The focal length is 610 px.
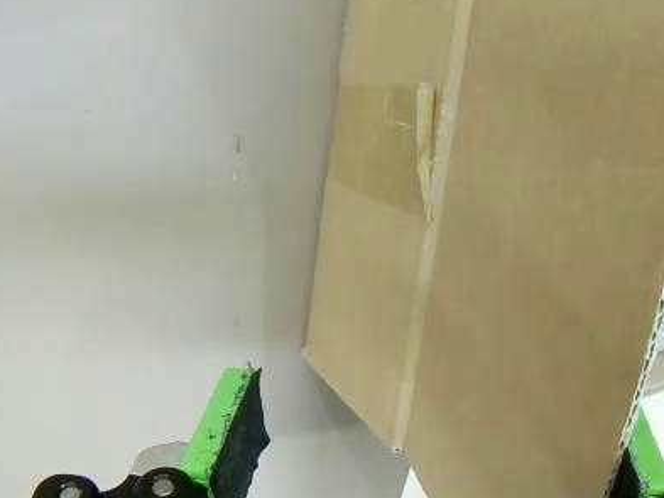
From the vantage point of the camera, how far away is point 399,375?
233 millimetres

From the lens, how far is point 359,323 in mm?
274

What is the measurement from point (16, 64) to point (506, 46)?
207 millimetres

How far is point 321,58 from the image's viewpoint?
0.984 ft

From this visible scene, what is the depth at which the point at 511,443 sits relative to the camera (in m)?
0.154

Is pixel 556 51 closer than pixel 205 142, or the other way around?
pixel 556 51

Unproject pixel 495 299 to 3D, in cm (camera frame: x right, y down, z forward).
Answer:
(4.5, 1.4, 16.4)

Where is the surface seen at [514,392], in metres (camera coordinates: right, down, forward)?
(0.047, 0.038, 0.153)

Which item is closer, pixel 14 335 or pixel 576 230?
pixel 576 230

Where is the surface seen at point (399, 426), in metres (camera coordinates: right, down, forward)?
(0.026, 0.071, 0.239)

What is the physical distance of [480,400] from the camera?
6.65 inches

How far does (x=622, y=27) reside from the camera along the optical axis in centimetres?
11.8

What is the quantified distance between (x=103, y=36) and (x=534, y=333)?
221mm

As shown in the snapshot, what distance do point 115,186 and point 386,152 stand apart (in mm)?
126

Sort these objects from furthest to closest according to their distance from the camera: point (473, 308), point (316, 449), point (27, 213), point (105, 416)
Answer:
point (316, 449)
point (105, 416)
point (27, 213)
point (473, 308)

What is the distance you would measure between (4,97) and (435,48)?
186 millimetres

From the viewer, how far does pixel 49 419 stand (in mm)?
288

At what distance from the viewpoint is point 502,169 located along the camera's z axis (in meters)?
0.162

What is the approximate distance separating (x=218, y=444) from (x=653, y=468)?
8.4cm

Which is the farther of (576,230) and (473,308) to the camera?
(473,308)

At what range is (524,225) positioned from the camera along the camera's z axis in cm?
15.2

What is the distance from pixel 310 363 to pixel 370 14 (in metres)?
0.183

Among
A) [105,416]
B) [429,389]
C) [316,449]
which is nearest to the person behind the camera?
[429,389]
